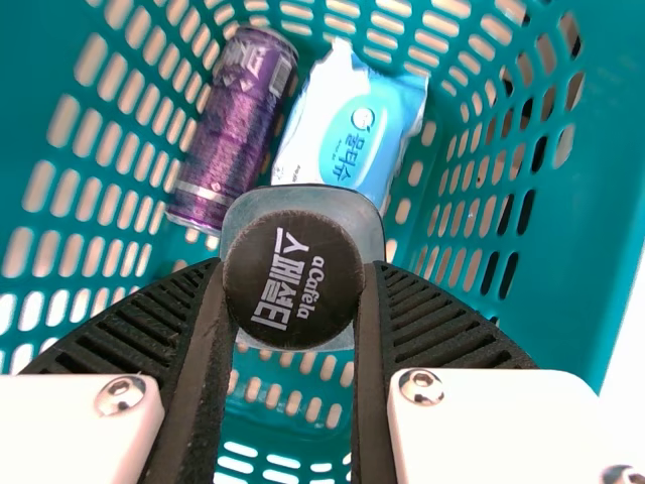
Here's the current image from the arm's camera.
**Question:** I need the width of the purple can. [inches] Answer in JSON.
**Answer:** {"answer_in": 2.0}

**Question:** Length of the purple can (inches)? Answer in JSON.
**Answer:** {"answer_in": 6.0}

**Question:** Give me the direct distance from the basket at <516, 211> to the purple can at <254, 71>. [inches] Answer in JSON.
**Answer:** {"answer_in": 7.7}

